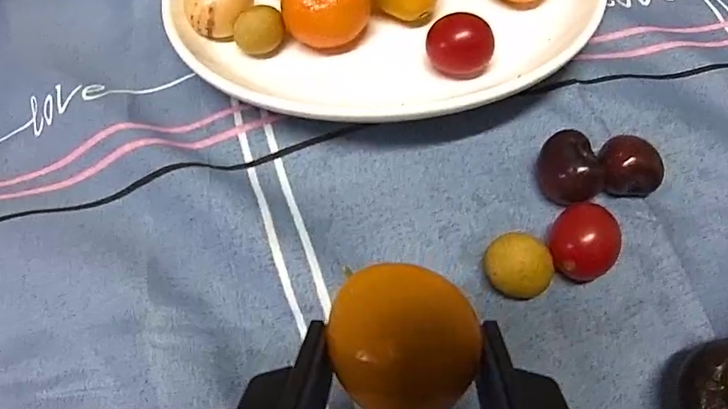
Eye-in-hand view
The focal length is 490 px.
Moving straight at a fixed speed, which of the orange fruit at (402, 334) or the red tomato at (585, 239) would take the camera more seconds to touch?
Answer: the red tomato
To drag a selection box from the center of the orange fruit at (402, 334) to the center of the red tomato at (585, 239) in top-origin pixel coordinates, would the y displacement be negative or positive?
Answer: negative
Cropping steadily from the right border, which object starts losing pixels first: the yellow fruit at (519, 261) or the orange fruit at (402, 334)?
Answer: the yellow fruit
When rendering a z-buffer whose values increase with distance from the camera, which has the smaller value, the orange fruit at (402, 334) or the yellow fruit at (519, 261)?
Answer: the orange fruit
After a quarter turn clockwise of the image, which of the red tomato at (585, 239) or the orange fruit at (402, 334) lies closer to the left edge?
Answer: the orange fruit
